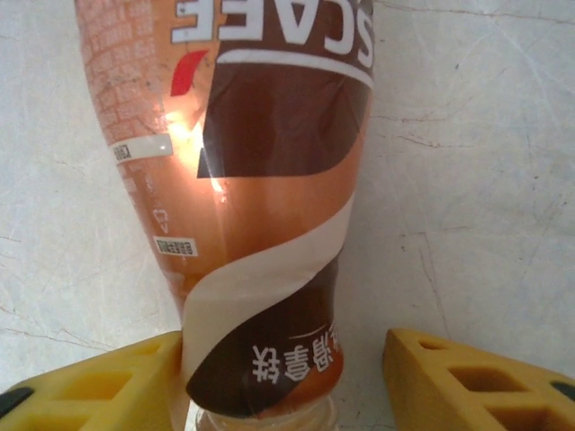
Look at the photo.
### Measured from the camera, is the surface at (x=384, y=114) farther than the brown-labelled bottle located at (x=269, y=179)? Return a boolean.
true

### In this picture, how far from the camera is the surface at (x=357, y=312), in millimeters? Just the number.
97

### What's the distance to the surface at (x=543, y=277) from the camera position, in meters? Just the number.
0.087

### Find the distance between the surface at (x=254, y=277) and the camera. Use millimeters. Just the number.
62

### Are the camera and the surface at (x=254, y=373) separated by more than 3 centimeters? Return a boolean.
true

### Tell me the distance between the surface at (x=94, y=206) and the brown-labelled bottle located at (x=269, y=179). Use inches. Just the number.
3.5

